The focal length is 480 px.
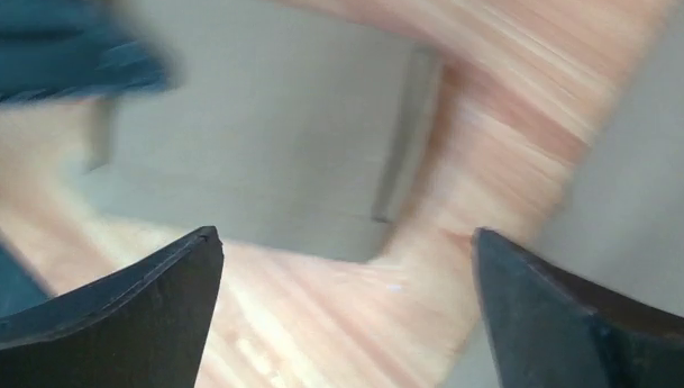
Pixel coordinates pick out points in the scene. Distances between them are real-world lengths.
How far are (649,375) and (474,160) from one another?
0.176 m

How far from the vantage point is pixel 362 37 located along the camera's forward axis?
0.208 metres

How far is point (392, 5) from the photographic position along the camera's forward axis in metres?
0.241

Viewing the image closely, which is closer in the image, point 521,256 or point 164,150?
point 521,256

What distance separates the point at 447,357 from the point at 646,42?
6.74 inches

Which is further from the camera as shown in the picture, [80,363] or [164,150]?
[164,150]

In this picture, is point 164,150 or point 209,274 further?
point 164,150

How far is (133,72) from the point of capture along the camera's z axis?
7.43 inches

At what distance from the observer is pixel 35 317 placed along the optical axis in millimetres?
83

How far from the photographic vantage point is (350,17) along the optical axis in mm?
248

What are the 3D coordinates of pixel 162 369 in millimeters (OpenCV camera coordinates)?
(-39, 38, 105)

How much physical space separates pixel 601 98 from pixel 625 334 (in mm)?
173

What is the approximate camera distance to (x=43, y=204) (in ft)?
1.068

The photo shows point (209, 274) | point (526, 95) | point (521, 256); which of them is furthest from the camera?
point (526, 95)

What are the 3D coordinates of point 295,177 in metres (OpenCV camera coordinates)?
(-0.020, -0.008, 0.213)

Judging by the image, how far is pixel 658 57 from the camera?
203 millimetres

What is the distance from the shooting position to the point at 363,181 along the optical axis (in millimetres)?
221

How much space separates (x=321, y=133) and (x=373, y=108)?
2.5cm

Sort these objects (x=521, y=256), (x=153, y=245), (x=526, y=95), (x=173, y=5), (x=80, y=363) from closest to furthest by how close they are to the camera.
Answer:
(x=80, y=363) → (x=521, y=256) → (x=173, y=5) → (x=526, y=95) → (x=153, y=245)

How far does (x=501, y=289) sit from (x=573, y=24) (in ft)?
0.490

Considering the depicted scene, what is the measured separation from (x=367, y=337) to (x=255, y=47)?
155 mm

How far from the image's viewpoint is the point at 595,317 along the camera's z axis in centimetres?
7.8

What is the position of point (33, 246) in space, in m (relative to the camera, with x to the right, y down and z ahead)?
(-0.210, 0.036, 0.330)
